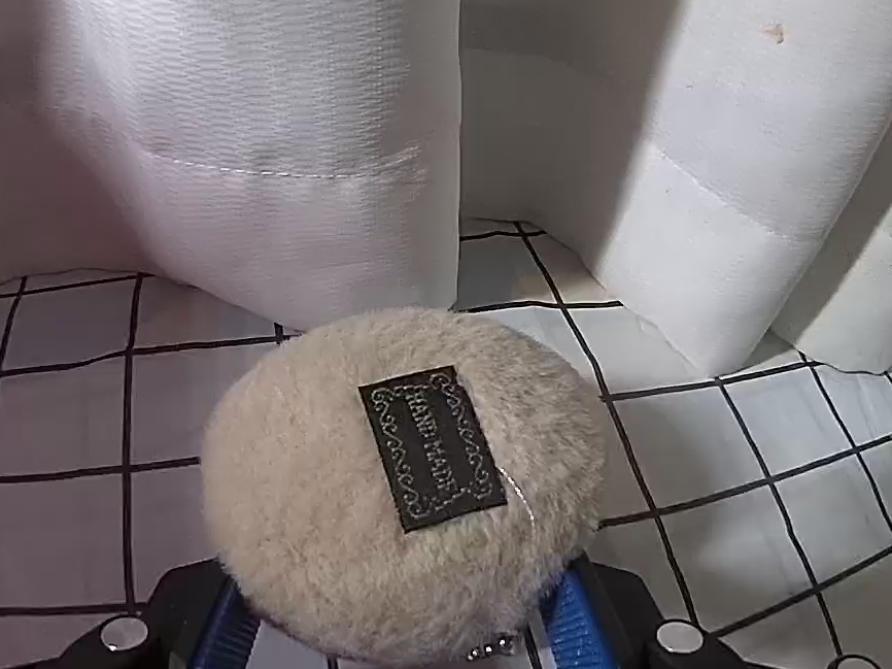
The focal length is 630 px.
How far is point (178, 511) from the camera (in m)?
0.155
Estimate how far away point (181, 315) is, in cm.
19.3
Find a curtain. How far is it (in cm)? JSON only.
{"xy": [247, 26], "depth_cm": 10.5}
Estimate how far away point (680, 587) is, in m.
0.154
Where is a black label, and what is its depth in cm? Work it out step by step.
Location: (431, 447)
Edge pixels: (382, 462), (482, 430)
Span in pixels = √((482 − 382)² + (462 − 430)²) = 105 px
Actual span ≈ 1.6 cm
Distance from the camera = focal length × actual span / span in pixels = 630 × 1.6 / 105 = 9.6 cm
